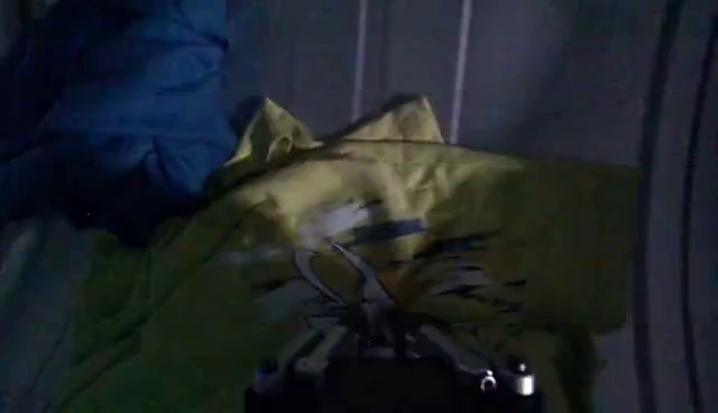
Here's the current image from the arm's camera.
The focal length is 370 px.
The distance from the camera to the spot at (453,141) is 270 mm.
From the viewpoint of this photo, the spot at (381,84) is 280 mm away.
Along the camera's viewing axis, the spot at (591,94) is 259 mm out.
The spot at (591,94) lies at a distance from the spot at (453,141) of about 100 mm.
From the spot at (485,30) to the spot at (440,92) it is 56 mm.
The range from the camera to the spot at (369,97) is 281 mm.
